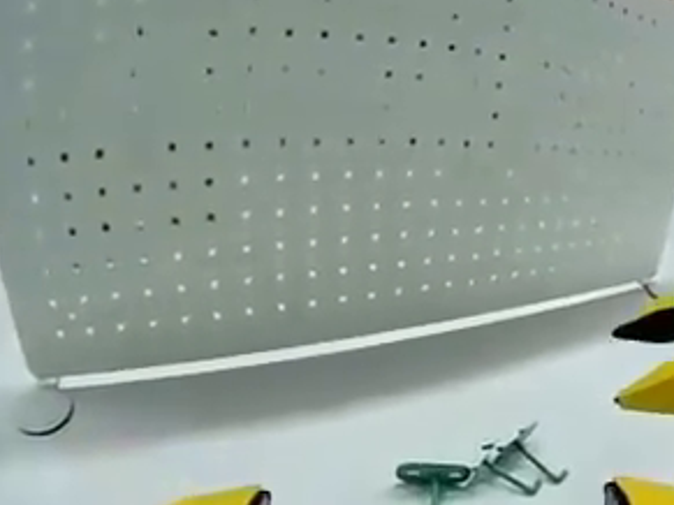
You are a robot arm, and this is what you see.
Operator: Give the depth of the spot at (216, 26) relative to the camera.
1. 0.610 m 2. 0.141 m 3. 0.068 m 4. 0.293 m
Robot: 4.
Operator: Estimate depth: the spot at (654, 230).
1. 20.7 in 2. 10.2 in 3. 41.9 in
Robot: 1.
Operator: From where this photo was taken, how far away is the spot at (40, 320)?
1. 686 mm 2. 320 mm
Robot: 2.
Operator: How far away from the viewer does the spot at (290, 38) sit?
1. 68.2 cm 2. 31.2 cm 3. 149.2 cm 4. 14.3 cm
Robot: 2.
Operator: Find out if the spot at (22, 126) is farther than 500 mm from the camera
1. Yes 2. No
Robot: 2.
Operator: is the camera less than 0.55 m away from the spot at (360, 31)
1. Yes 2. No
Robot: 1.
